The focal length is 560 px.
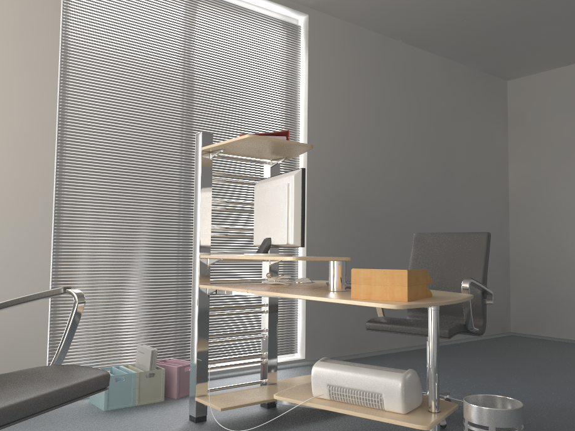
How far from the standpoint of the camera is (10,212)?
323 centimetres

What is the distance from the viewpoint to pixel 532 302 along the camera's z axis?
246 inches

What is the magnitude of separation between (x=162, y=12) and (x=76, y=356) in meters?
2.41

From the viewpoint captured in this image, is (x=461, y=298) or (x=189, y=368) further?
(x=189, y=368)

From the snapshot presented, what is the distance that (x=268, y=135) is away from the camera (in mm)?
2962

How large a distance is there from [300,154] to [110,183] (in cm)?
137

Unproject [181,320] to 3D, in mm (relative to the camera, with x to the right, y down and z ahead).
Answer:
(-748, 746, 3939)

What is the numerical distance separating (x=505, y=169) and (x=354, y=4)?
9.80ft

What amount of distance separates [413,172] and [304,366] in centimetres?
222

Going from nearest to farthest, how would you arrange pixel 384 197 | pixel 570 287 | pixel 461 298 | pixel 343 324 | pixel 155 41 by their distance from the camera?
1. pixel 461 298
2. pixel 155 41
3. pixel 343 324
4. pixel 384 197
5. pixel 570 287

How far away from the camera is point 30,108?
3322 millimetres

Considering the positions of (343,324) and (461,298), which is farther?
(343,324)

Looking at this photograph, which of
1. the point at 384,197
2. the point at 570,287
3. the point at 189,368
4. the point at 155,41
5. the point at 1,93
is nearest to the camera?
the point at 1,93

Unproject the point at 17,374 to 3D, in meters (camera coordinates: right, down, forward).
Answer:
(-0.79, 0.46, 1.62)

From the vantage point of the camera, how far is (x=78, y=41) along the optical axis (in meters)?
3.58

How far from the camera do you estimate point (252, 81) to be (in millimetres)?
4416

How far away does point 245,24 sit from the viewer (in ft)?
14.5

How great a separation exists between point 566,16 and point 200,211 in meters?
3.82

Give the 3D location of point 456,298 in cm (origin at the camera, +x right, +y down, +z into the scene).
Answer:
(68, 33, 223)

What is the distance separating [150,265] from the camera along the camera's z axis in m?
3.82

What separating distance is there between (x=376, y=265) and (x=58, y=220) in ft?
9.22

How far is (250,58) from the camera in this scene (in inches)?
174
